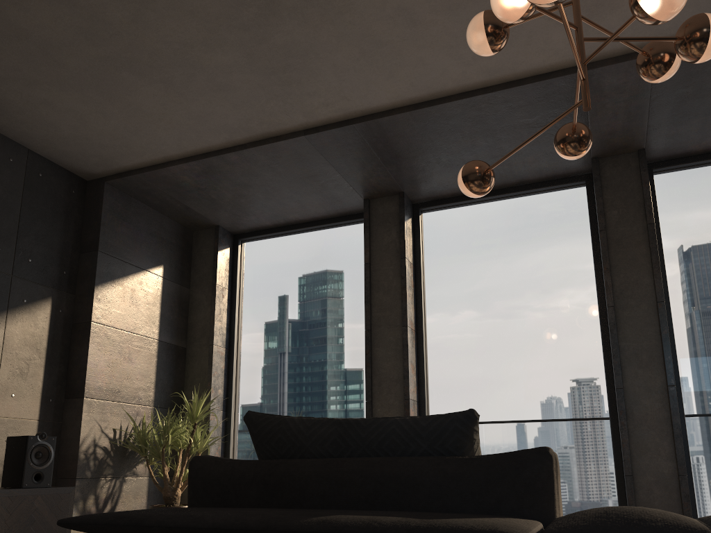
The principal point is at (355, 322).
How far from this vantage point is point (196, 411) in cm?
498

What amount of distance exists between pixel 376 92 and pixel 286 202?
1.75 meters

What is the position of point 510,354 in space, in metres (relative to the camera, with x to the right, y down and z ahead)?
(1.26, 0.26, 4.99)

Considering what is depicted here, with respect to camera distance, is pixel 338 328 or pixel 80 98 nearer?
pixel 80 98

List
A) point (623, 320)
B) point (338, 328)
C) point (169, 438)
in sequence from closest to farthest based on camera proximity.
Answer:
point (623, 320), point (169, 438), point (338, 328)

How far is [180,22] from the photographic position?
338 centimetres

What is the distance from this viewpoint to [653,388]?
4295 millimetres

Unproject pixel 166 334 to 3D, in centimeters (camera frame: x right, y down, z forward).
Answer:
(-175, 11, 567)

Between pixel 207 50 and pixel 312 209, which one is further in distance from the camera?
pixel 312 209

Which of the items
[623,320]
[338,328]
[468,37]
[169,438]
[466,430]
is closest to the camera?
[466,430]

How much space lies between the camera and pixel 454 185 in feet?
17.2

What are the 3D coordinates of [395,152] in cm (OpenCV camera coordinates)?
(30, -130, 468)

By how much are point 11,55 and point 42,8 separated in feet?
1.75

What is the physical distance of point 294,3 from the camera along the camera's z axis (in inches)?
128

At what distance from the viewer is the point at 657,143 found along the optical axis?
15.0 ft

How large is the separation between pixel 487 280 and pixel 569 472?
1.67 m

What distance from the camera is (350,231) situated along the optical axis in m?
5.81

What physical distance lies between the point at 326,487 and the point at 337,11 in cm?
292

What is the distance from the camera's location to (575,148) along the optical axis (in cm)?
312

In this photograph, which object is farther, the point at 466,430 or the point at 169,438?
the point at 169,438

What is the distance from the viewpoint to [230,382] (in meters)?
5.91

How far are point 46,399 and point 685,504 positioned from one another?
4584mm

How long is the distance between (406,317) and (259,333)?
1.62m
